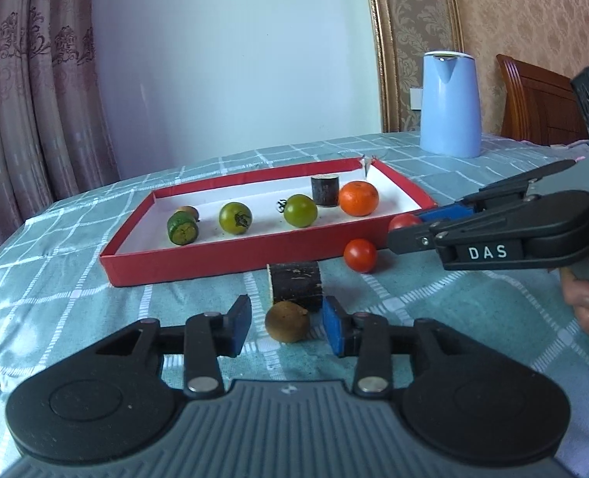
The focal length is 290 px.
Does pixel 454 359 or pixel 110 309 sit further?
pixel 110 309

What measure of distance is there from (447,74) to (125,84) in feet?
4.132

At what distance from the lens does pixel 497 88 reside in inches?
38.33

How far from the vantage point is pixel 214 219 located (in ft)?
1.118

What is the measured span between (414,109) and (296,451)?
122.4cm

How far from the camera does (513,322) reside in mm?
148

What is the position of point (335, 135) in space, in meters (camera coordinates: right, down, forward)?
(0.175, -0.441, 1.171)

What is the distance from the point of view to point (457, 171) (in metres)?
0.440

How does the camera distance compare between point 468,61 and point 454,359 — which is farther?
point 468,61

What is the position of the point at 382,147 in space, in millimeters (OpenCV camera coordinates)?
(199, -206, 612)

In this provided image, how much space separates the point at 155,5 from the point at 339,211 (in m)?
1.287

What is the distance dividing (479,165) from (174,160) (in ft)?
3.882

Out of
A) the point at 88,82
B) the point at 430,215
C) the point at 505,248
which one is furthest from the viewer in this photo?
the point at 88,82

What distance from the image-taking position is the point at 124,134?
1120 millimetres

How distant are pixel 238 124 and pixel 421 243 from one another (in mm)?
1131

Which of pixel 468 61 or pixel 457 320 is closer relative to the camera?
pixel 457 320

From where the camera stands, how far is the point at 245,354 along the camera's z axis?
16.5cm

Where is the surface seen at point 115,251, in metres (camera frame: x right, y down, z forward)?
(-0.177, 0.014, 0.248)

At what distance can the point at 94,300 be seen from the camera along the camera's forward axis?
0.218 m

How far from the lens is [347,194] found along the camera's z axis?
0.308 meters

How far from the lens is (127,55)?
94.0 centimetres

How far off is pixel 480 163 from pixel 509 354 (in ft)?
1.589

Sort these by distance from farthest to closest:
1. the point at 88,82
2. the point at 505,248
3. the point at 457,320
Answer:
the point at 88,82, the point at 457,320, the point at 505,248
